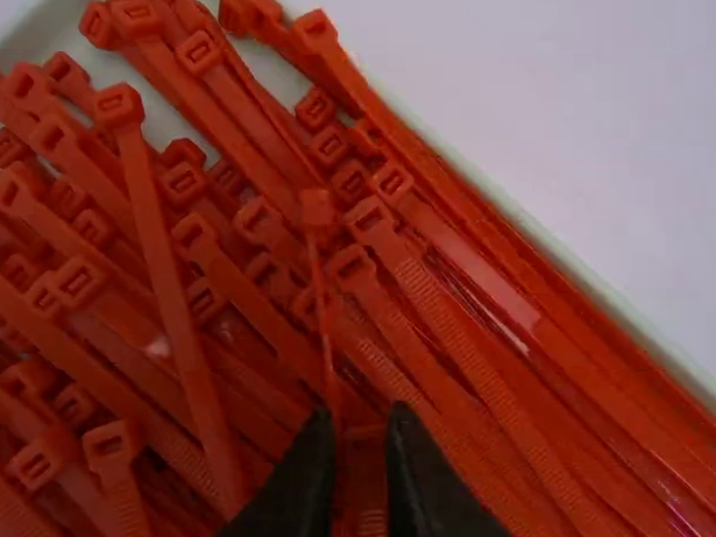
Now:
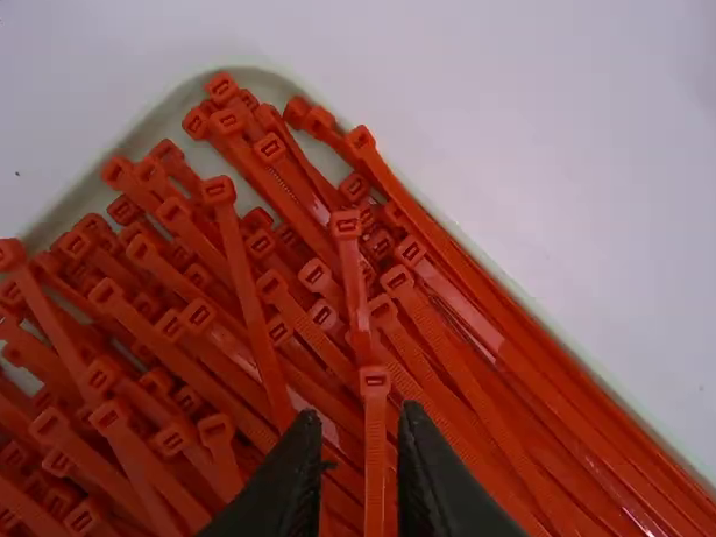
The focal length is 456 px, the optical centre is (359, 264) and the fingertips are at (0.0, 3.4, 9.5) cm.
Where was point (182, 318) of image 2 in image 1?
[50, 285]
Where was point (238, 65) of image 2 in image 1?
out of view
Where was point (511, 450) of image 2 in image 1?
[549, 467]
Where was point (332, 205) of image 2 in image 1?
[287, 135]
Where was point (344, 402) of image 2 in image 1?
[295, 398]
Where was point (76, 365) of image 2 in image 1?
out of view
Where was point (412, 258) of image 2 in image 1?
[394, 191]
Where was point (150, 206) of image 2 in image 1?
[27, 132]
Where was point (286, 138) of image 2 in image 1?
[220, 41]
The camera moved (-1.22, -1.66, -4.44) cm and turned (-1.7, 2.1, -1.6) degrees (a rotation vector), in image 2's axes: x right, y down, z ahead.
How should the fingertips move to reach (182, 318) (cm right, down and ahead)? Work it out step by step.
Same point in image 1: (50, 285)
Lens distortion: small
With the camera's turn undone = (50, 285) rotated by (1.7, -2.1, 1.6) degrees = (25, 263)
Parallax in x = 25 − 182 = -157 px
Pixels from centre = 25 − 359 = -334 px
Depth = (focal length × move right − pixels from centre × move ahead) ÷ parallax = (456 × (-1.22) − (-334) × (-4.44)) ÷ (-157) = (-556.32 − 1482.96) ÷ (-157) = -2039.28 ÷ (-157) = 13.0 cm
Right of the camera = (x − centre x) × depth ÷ focal length = (182 − 359) × 13.0 ÷ 456 = -5.0 cm
Down from the camera = (y − centre y) × depth ÷ focal length = (318 − 264) × 13.0 ÷ 456 = 1.5 cm
Offset = (right, down, depth) − fingertips = (-5.0, 1.5, 13.0) − (0.0, 3.4, 9.5) = (-5.0, -1.9, 3.5) cm
Is that point where the fingertips would close? no
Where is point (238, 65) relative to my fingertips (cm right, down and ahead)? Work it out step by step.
Same point in image 1: out of view, so can't triangulate
Estimated depth ≈ 15.1 cm
Right of the camera = (x − centre x) × depth ÷ focal length = (238 − 359) × 15.1 ÷ 456 = -4.0 cm
Down from the camera = (y − centre y) × depth ÷ focal length = (65 − 264) × 15.1 ÷ 456 = -6.6 cm
Offset = (right, down, depth) − fingertips = (-4.0, -6.6, 15.1) − (0.0, 3.4, 9.5) = (-4.0, -10.0, 5.6) cm
Is that point where the fingertips would close? no
